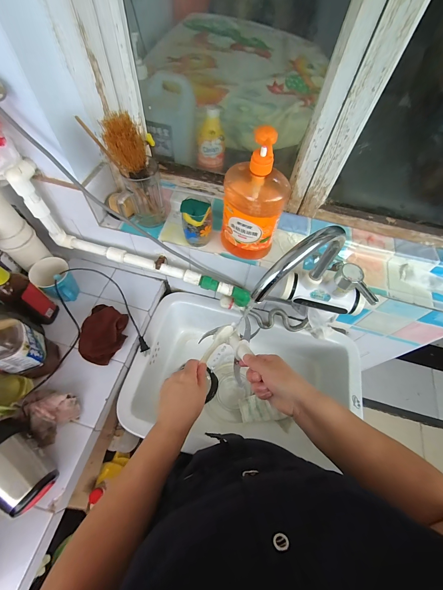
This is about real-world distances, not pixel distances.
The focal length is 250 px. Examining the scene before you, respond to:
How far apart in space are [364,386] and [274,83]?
1.393m

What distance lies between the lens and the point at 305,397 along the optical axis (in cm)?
35.1

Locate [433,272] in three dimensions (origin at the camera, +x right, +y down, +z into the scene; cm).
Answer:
(50.0, -5.2, 59.3)

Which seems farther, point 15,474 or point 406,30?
point 15,474

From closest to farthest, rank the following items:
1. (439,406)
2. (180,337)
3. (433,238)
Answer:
(433,238) → (180,337) → (439,406)

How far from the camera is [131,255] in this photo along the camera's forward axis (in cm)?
63.5

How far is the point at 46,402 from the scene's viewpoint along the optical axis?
1.763 feet

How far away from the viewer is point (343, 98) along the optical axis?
412mm

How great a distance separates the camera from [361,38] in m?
0.354

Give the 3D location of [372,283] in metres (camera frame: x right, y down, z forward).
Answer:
(0.356, -0.028, 0.594)

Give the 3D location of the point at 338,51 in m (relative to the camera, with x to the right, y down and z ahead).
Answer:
(0.175, -0.363, 0.374)

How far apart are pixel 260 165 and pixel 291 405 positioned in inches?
14.65

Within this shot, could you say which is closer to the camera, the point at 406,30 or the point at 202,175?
the point at 406,30

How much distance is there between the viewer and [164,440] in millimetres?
342

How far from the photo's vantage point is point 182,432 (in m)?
0.363

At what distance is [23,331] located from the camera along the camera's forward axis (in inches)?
19.45

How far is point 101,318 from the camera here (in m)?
0.618

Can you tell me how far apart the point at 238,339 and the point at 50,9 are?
0.582 metres

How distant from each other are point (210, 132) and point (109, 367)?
0.611 m

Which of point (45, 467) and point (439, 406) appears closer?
point (45, 467)

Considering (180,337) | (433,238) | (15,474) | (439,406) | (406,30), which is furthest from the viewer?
(439,406)

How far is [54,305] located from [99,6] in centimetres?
60.2

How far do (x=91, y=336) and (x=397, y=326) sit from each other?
2.534ft
